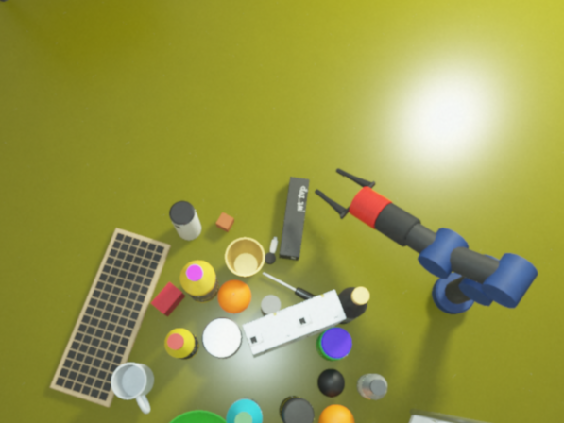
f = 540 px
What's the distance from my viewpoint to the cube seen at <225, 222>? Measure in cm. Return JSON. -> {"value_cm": 122.1}
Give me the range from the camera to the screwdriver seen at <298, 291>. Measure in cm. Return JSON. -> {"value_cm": 119.4}
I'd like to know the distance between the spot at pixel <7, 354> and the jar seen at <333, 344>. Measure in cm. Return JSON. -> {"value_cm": 68.7}
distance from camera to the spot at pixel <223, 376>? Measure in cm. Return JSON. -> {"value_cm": 115.3}
